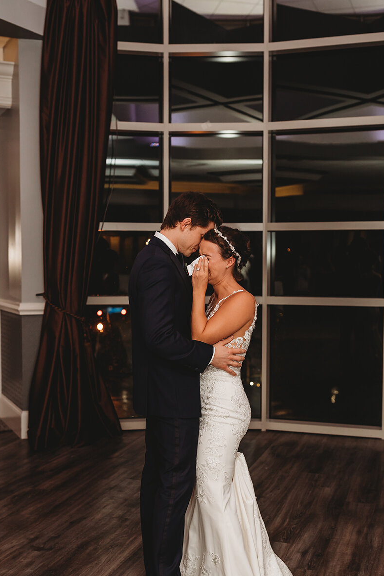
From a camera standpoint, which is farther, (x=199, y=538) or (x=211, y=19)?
(x=211, y=19)

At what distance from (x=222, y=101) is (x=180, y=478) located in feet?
12.3

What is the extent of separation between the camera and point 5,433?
505cm

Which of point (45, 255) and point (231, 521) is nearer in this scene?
point (231, 521)

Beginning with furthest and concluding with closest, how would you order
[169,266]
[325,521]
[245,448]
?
1. [245,448]
2. [325,521]
3. [169,266]

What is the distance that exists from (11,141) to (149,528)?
366 cm

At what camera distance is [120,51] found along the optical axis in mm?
5093

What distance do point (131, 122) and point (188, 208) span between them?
3008 millimetres

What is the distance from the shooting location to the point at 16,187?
4930 mm

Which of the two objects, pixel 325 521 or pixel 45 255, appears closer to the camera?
pixel 325 521

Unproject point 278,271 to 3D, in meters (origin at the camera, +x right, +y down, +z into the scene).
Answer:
(0.74, -0.14, 5.27)

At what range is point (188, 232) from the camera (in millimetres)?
2382

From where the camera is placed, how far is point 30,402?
15.7ft

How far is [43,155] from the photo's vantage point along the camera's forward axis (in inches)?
187

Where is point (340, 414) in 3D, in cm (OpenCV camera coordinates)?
(126, 107, 518)

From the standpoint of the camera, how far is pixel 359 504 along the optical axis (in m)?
3.60

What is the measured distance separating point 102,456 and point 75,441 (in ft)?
1.19

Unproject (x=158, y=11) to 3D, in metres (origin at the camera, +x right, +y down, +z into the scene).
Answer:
(-0.27, -2.29, 5.22)

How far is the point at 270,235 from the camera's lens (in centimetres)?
526

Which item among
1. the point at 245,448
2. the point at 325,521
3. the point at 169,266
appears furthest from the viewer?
the point at 245,448

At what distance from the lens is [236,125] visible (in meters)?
5.16

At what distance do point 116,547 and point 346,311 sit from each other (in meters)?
2.88

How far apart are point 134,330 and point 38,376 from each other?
8.57 ft
